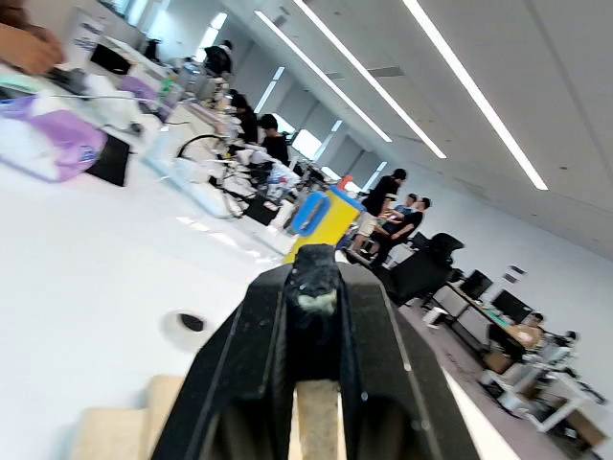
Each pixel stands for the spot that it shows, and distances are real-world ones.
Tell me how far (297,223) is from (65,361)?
16.35 inches

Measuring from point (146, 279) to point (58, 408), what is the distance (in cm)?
16.6

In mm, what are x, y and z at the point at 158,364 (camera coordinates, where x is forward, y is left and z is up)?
(252, 133, -100)

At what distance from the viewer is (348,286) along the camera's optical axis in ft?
0.230

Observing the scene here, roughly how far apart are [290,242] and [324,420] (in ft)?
2.465

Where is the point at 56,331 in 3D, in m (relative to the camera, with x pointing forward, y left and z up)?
(0.220, 0.195, -0.062)

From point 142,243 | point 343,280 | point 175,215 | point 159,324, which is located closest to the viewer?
point 343,280

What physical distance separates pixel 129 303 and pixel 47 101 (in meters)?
0.293

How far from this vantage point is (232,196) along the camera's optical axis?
0.810 meters

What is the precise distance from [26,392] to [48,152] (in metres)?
0.312

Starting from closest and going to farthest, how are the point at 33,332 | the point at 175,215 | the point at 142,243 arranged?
1. the point at 33,332
2. the point at 142,243
3. the point at 175,215

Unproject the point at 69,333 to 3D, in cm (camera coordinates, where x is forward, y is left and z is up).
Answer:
(22.6, 18.9, -6.5)

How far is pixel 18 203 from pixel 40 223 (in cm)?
3.5

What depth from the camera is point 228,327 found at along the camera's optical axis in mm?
64

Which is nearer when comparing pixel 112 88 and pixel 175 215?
pixel 175 215

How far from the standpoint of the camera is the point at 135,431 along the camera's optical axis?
6.96 inches

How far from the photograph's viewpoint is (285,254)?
0.706 metres

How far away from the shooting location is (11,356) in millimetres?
187

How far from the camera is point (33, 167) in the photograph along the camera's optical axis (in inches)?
13.87

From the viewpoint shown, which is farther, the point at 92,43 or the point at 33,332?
the point at 92,43

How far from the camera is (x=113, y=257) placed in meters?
0.329

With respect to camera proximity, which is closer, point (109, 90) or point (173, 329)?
point (173, 329)

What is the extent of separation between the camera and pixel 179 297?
13.41 inches
